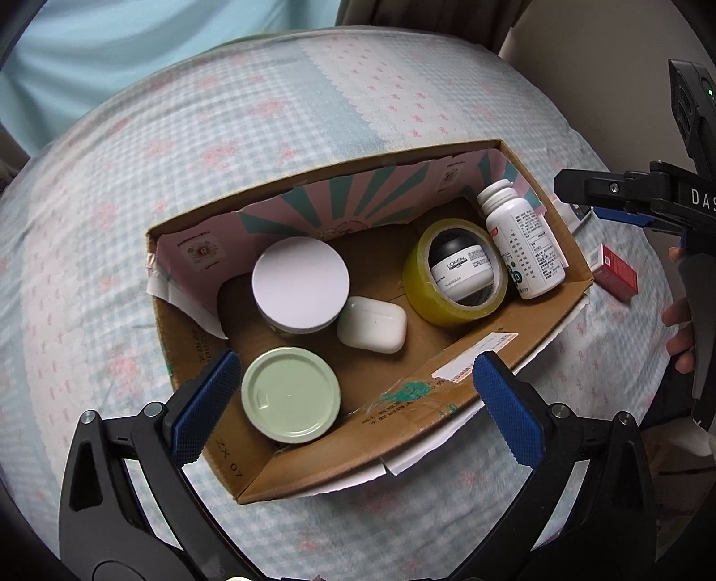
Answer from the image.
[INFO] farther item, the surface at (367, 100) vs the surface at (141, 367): the surface at (367, 100)
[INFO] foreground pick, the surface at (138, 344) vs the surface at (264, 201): the surface at (264, 201)
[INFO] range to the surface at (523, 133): 407 mm
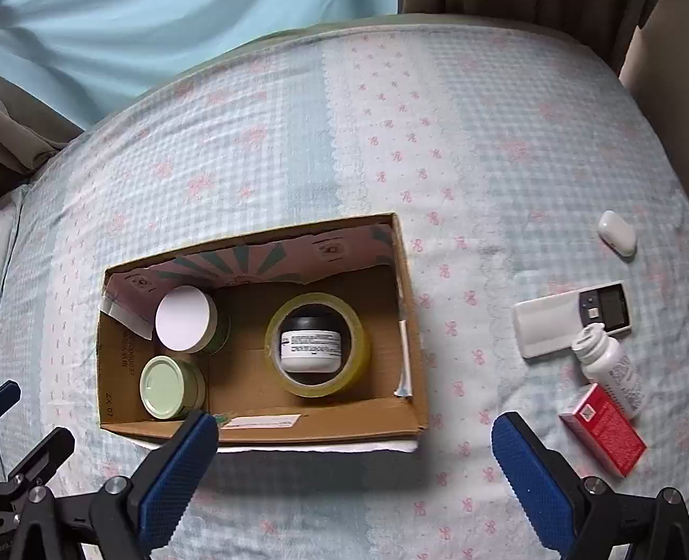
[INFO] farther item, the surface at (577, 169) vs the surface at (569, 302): the surface at (577, 169)
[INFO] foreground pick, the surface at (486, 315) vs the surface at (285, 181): the surface at (486, 315)
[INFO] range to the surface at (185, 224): 398 mm
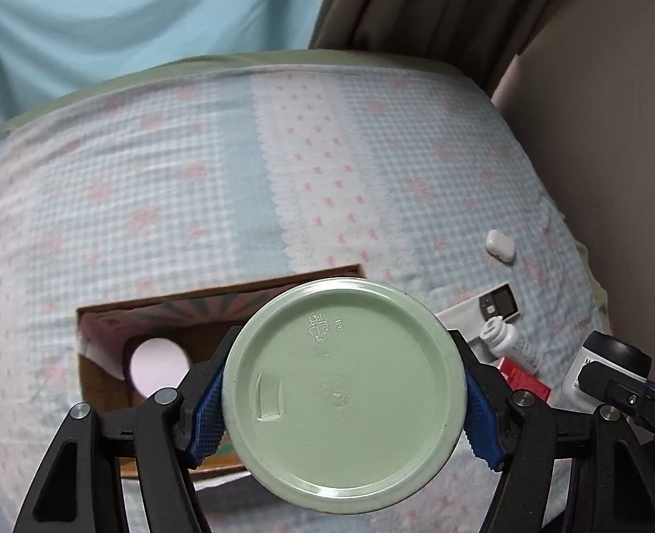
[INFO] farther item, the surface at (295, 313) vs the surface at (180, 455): the surface at (295, 313)
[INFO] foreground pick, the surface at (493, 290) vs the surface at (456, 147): the surface at (493, 290)
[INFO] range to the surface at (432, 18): 598 mm
